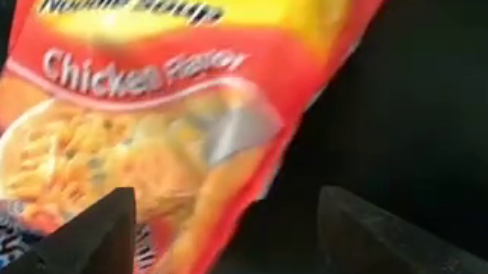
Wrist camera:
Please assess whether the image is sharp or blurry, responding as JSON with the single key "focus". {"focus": "blurry"}
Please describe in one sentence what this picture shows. The picture shows a blurry close-up of a red, orange and yellow packet of chicken-flavor noodle soup against a dark background, with two dark gripper fingers at the lower edge.
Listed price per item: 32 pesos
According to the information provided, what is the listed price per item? The listed price per item is 32 pesos.
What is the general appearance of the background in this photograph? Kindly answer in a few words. Dark, nearly black background
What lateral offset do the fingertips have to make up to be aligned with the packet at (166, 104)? For the fingers to line up with the packet at (166, 104), the hand should shift 0.7 in to the left.
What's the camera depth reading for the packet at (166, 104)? In camera coordinates, the packet at (166, 104) has a depth of 5.5 in.
